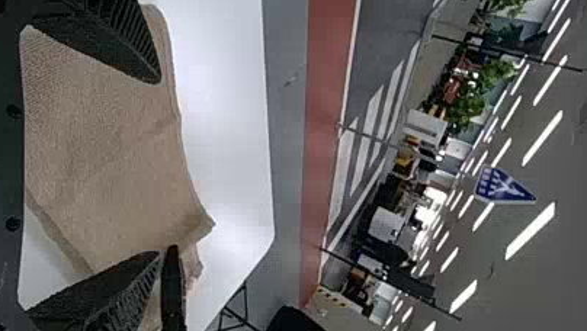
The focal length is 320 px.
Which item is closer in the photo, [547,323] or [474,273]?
[547,323]

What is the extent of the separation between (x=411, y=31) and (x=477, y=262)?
453.1 cm

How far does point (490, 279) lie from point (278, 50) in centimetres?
529.0

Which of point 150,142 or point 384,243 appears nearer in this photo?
point 150,142

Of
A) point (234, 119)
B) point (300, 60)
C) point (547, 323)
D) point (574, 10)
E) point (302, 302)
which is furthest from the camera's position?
point (574, 10)

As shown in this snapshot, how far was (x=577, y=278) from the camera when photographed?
312.5 centimetres

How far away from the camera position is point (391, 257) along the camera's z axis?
25.951ft

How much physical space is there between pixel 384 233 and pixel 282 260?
490.8cm

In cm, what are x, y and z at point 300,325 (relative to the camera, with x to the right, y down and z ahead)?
(9.0, 228.0, 443.4)

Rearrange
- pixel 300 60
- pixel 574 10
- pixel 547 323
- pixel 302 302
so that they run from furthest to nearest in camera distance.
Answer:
pixel 574 10 → pixel 302 302 → pixel 547 323 → pixel 300 60

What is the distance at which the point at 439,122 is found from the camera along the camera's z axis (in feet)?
23.82

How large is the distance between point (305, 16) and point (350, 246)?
6.97 m

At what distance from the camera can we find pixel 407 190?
31.358 feet

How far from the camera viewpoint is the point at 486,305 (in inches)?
194.78

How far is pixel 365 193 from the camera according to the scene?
7183 millimetres

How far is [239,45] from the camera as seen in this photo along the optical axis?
1.497 ft

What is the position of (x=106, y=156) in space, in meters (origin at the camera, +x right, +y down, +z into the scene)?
(-0.209, -0.011, 0.347)

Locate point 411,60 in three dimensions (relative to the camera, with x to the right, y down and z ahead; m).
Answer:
(2.202, -1.963, 5.889)

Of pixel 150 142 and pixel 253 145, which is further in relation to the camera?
pixel 253 145

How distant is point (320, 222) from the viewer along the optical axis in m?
4.80

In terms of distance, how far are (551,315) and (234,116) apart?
4180 mm

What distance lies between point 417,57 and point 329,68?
13.548 feet

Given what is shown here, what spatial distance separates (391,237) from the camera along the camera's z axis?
319.55 inches
